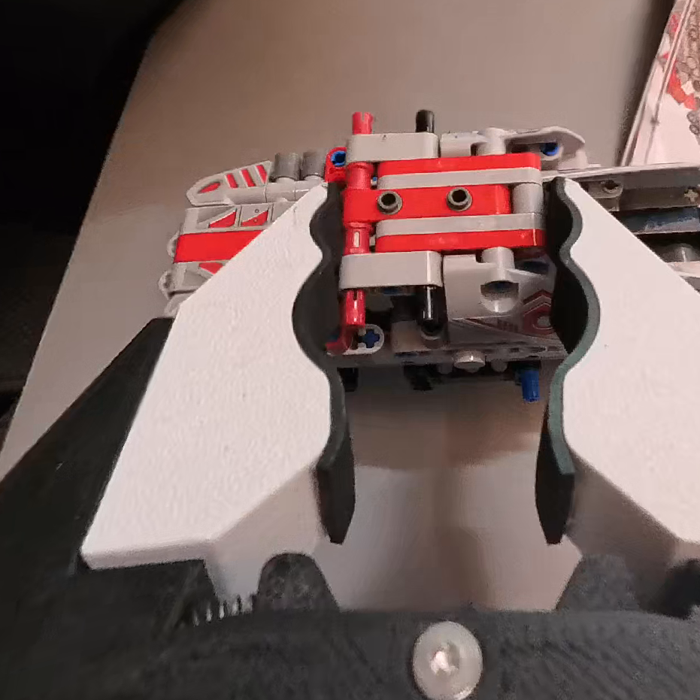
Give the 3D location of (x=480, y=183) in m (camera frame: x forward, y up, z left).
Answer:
(0.134, 0.039, -0.031)

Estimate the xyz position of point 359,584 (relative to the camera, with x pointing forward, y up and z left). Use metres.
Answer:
(0.205, -0.069, -0.005)

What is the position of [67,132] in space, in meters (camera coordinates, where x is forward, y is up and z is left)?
(0.279, 0.100, 0.123)

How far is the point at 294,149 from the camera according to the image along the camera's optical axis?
0.25 meters

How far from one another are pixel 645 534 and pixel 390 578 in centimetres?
14.8

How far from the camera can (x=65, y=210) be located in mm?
300

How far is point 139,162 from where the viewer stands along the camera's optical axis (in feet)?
0.85

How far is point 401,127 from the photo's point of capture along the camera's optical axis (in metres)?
0.25

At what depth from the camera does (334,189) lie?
12.3cm

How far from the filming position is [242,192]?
0.16 m

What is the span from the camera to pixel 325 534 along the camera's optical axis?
0.08 metres

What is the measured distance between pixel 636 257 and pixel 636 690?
0.224 feet

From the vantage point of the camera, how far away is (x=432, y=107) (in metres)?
0.25

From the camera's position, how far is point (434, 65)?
253mm
